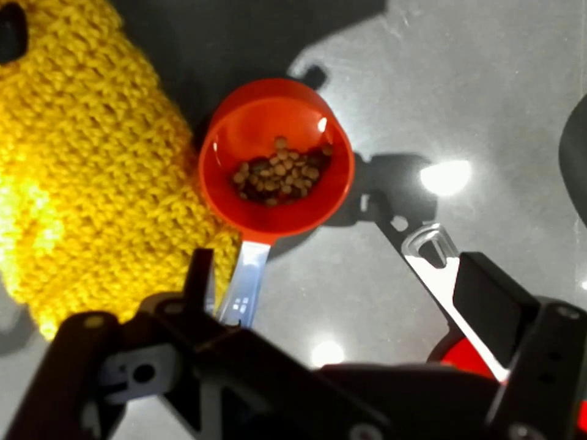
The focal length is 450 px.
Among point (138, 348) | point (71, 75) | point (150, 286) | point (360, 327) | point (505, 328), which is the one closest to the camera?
point (138, 348)

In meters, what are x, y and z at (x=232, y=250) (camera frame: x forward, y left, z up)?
(0.200, 0.028, -0.014)

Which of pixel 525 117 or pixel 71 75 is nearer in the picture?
pixel 71 75

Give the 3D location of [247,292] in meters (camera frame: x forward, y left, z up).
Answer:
(0.211, 0.022, -0.034)

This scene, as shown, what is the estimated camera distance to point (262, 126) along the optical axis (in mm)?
199

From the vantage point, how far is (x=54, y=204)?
17.7cm

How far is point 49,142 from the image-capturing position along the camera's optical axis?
16.9cm

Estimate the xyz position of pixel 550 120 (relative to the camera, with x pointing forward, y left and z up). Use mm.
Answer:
(225, -121, 47)

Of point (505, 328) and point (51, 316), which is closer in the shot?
point (505, 328)

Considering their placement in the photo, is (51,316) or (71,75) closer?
(71,75)

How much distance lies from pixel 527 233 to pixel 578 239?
2.8 centimetres

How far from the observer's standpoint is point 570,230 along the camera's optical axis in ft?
0.800

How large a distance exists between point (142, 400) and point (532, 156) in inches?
9.53

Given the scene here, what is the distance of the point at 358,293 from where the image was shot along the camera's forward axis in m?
0.242

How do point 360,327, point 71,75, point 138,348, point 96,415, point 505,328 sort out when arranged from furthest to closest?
1. point 360,327
2. point 71,75
3. point 505,328
4. point 138,348
5. point 96,415

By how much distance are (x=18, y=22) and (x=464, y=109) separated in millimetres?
189

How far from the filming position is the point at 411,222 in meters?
0.233

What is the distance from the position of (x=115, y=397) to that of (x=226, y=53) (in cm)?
15.1

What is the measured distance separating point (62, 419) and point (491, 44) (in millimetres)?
220

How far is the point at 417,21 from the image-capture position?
205 mm

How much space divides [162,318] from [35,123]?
0.110 meters

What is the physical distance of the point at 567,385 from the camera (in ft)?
0.287

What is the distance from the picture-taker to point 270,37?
19.9 cm
